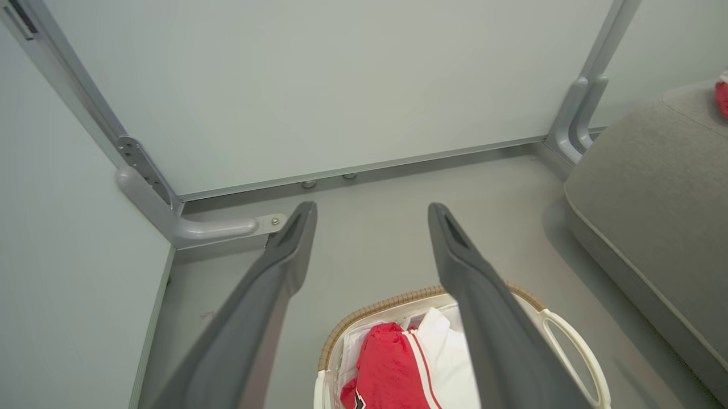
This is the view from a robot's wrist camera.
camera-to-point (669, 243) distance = 36.7 cm
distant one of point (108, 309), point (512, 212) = point (512, 212)
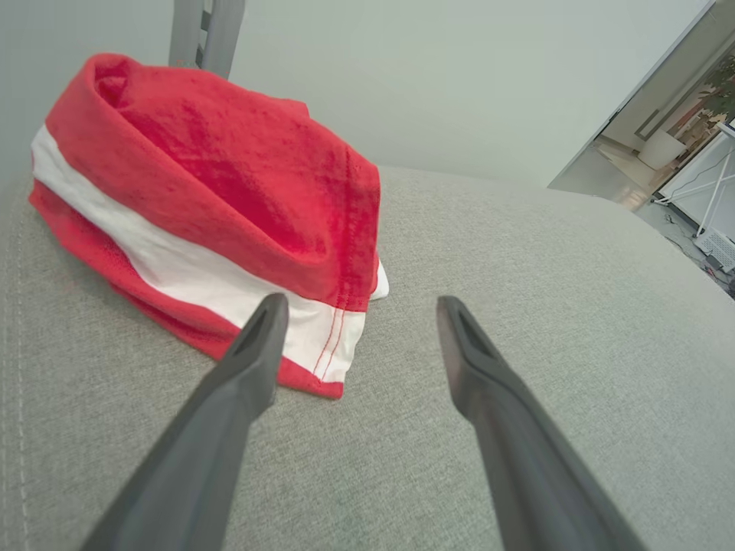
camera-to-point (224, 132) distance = 16.6 cm
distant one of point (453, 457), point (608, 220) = point (608, 220)
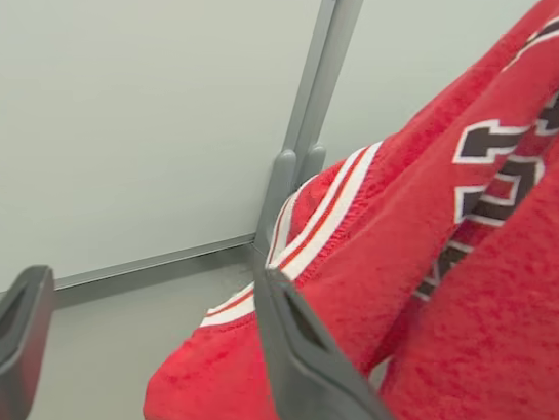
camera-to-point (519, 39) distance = 17.5 cm
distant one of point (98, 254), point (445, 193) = point (98, 254)
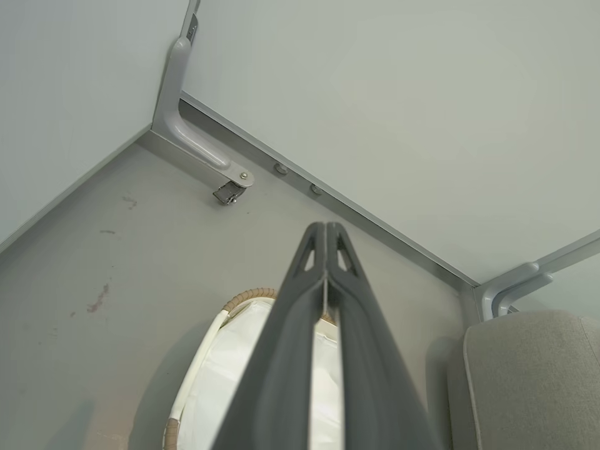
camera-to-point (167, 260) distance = 53.2 cm
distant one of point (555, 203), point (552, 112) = point (555, 203)
